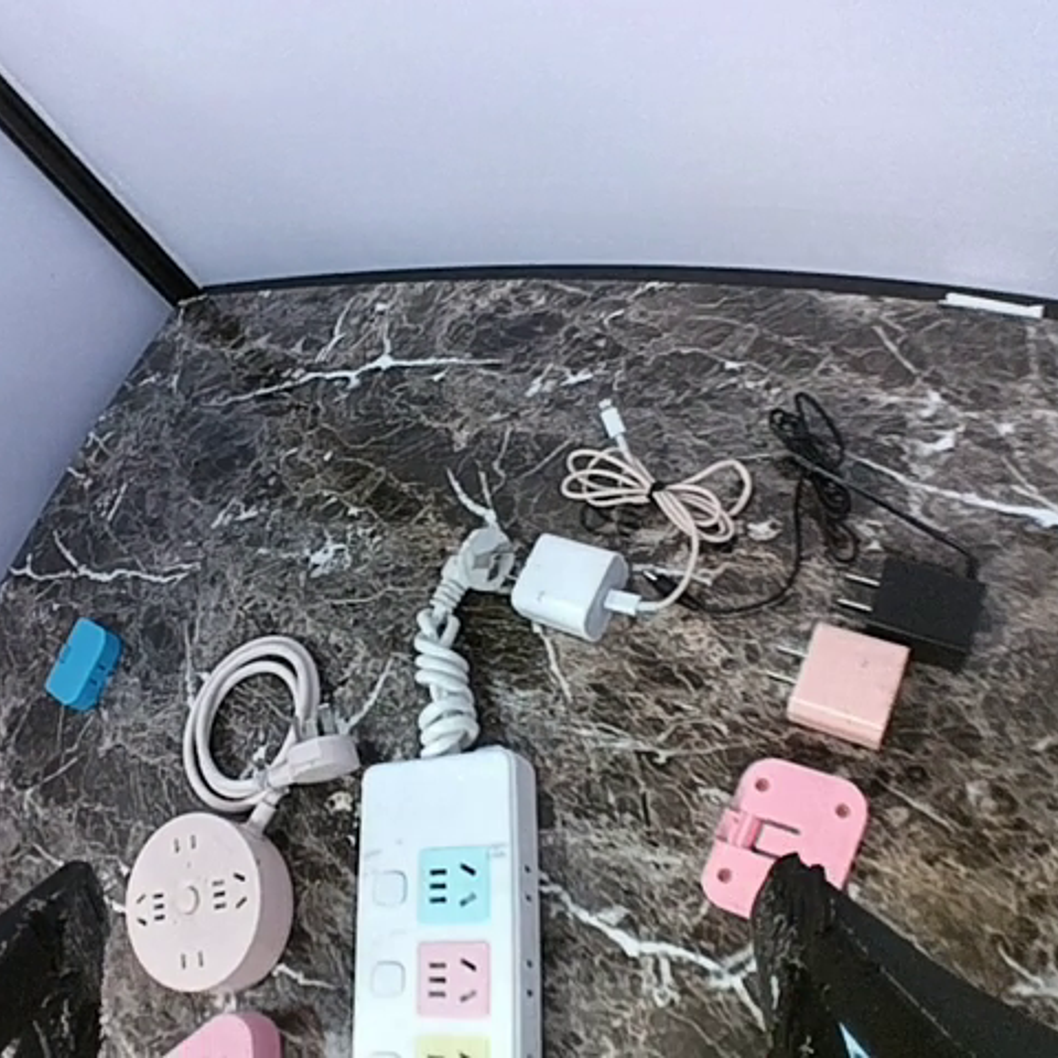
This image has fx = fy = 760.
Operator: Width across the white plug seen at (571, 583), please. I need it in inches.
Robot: roughly 2.3 inches
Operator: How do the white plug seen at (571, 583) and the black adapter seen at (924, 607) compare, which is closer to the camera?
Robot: The black adapter.
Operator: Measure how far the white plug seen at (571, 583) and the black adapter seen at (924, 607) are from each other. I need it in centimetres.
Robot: 16.3 centimetres or so.
